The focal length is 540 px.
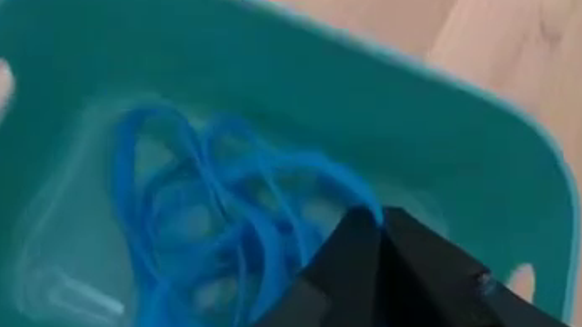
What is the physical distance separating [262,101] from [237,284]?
0.188 ft

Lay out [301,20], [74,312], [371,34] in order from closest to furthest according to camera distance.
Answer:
[301,20], [74,312], [371,34]

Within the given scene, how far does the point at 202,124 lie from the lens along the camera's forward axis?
0.610 ft

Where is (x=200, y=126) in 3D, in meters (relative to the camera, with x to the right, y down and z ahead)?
(-0.030, -0.013, 0.186)

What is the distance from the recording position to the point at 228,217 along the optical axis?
17.6cm

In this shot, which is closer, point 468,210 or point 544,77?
point 468,210

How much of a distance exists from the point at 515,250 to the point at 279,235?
0.07 m

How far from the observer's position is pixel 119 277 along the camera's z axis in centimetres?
16.9

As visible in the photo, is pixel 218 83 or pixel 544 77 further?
pixel 544 77

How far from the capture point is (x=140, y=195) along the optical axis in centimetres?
17.5

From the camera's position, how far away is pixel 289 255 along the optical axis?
16.8 cm

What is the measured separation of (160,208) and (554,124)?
154 millimetres

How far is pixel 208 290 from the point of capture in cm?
16.8

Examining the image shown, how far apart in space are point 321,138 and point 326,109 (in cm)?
1.5

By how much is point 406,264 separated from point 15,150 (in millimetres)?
122

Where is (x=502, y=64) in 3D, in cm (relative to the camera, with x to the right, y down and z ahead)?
(8.7, -4.1, 21.7)

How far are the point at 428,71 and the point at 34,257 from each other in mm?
127

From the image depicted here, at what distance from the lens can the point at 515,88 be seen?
214 millimetres

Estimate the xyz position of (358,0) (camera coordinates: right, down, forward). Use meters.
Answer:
(0.028, -0.066, 0.218)

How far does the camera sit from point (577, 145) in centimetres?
20.9

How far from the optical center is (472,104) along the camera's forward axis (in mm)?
143

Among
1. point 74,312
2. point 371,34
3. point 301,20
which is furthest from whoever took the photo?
point 371,34

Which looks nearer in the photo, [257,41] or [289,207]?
[257,41]
